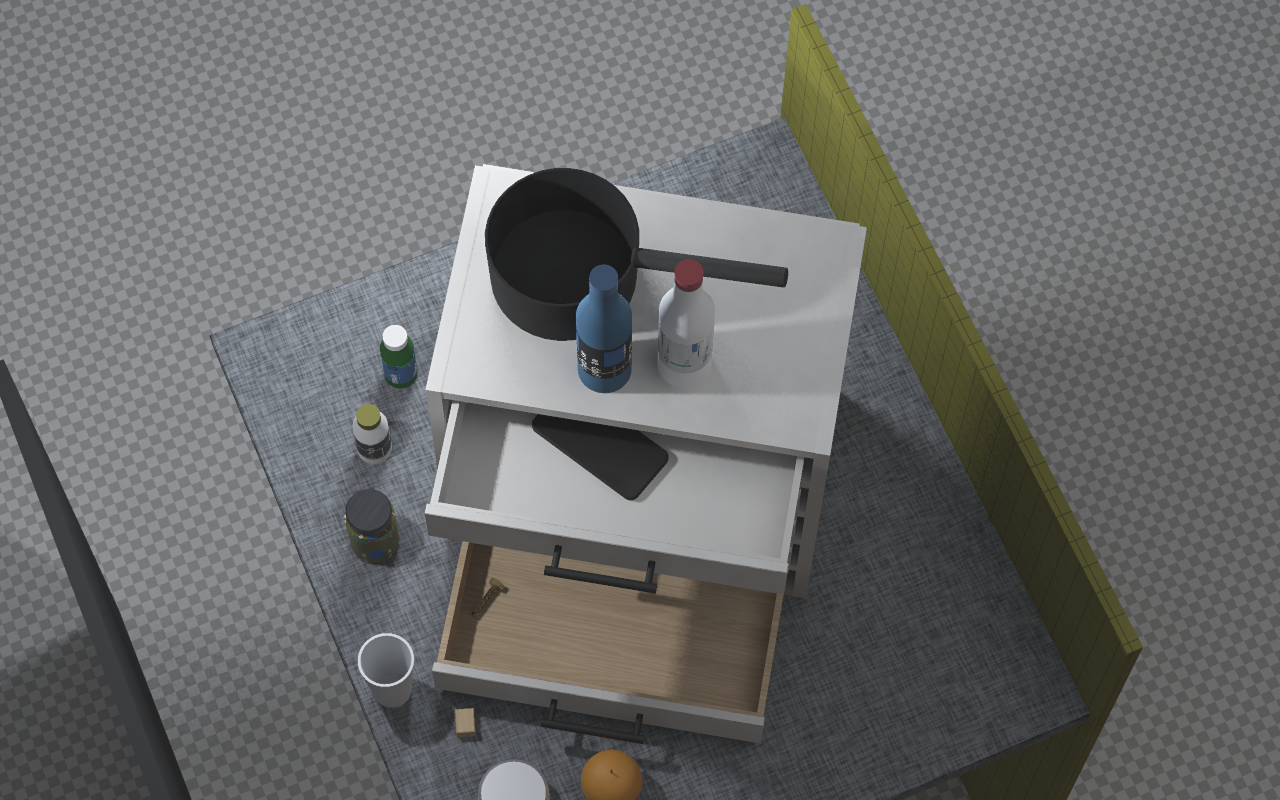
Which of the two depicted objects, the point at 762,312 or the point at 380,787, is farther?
the point at 380,787

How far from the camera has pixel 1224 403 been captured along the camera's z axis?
4.668 metres

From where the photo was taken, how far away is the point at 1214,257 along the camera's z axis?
4.770 metres

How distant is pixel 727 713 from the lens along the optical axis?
3.529 meters

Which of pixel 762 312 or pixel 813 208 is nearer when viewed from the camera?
pixel 762 312

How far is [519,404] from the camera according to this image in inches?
129.06

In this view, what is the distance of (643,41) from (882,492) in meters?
1.414

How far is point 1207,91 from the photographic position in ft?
16.049

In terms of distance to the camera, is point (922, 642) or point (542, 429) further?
point (922, 642)

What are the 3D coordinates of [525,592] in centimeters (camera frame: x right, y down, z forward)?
(-14.1, 23.7, 365.9)

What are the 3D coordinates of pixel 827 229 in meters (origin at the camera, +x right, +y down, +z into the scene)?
(0.212, -0.193, 3.367)

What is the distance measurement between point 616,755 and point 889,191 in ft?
2.485

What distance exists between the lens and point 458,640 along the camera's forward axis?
11.922 ft

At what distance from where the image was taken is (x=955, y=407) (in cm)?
368.3

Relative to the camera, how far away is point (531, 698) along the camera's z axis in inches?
140.94

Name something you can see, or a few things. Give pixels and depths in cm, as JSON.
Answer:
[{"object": "bottle", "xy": [686, 328], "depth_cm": 315.3}, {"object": "cup", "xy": [387, 668], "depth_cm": 362.1}]

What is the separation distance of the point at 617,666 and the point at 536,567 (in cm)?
16.3

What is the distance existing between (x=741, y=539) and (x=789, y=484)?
8.6cm
